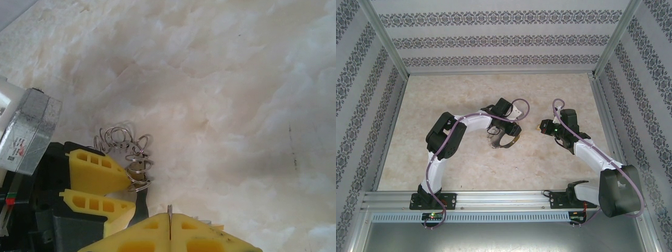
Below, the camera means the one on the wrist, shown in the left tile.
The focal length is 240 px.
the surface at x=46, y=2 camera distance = 506 millimetres
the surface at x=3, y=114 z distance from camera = 137 millimetres
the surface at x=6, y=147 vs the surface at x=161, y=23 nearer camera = the surface at x=6, y=147
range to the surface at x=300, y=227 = 151 millimetres
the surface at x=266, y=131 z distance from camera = 181 millimetres
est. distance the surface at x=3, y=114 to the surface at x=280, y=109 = 184 millimetres
